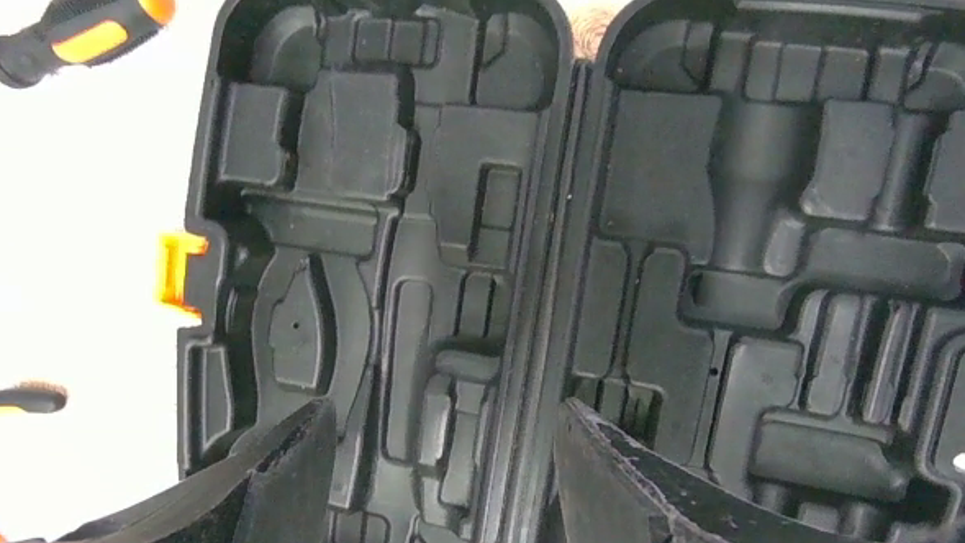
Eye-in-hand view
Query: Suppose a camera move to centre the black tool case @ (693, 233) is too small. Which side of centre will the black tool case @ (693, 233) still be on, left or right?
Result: Right.
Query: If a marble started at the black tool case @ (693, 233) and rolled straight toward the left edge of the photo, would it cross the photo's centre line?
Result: Yes.
